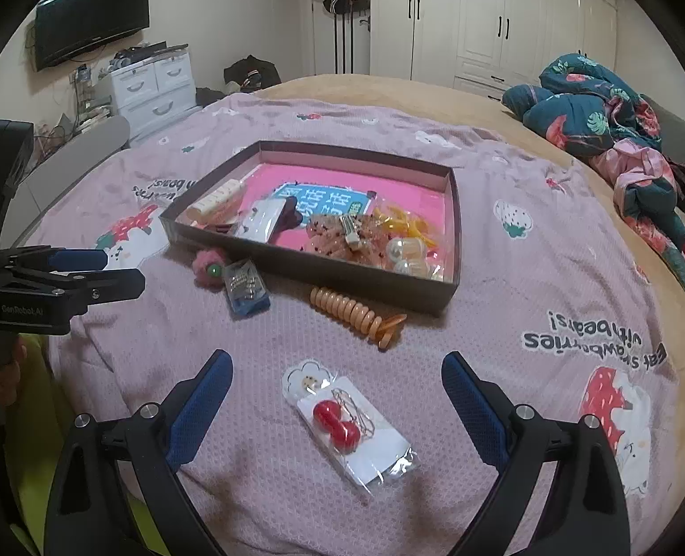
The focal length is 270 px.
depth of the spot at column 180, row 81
Around 42.0 inches.
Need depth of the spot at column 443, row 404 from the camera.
It's 6.4 inches away.
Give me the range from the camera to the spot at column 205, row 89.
About 51.0 inches from the camera.
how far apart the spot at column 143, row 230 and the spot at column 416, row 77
About 102.9 inches, straight-line.
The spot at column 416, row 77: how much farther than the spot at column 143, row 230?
Estimated 65.3 inches.
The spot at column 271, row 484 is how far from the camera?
4.9 inches from the camera.
